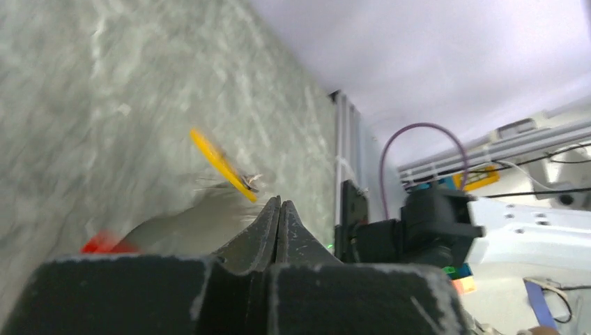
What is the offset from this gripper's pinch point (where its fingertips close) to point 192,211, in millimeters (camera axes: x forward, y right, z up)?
(83, -73, -15)

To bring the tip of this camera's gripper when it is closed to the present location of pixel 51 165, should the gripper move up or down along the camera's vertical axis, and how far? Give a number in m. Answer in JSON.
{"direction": "up", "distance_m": 0.019}

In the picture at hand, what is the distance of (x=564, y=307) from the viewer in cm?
243.5

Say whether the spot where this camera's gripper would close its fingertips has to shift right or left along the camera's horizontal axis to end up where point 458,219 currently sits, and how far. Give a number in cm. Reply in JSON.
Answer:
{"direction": "right", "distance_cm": 18.8}

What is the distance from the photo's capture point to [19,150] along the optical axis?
0.517 ft

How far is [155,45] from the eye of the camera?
25.1 centimetres

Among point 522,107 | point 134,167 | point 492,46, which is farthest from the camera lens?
point 522,107

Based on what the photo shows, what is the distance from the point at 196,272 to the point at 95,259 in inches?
0.47

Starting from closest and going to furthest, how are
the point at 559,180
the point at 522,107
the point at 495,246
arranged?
the point at 495,246 < the point at 522,107 < the point at 559,180

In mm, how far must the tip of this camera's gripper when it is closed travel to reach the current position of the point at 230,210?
127

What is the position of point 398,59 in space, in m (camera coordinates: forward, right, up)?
(0.499, 0.173, 0.182)

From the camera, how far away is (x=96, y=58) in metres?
0.21

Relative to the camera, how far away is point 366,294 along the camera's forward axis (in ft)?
0.10

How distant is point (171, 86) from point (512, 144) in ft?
2.14

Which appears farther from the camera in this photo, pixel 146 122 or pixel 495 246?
pixel 495 246

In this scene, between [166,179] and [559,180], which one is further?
[559,180]

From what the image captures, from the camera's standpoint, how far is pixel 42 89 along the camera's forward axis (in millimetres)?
174

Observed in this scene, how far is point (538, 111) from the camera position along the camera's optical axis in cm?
56.5

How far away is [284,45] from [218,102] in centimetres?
20.2

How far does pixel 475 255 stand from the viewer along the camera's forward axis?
31.7cm

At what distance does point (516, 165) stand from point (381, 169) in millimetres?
283

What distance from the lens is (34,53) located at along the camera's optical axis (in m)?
0.18

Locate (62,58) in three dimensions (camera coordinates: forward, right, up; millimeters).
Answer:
(188, -147, 70)

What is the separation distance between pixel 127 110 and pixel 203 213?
9.4 cm

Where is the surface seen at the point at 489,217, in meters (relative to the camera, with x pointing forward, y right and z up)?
(0.318, 0.208, -0.051)

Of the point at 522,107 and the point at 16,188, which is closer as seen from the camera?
the point at 16,188

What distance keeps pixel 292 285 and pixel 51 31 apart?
0.787 feet
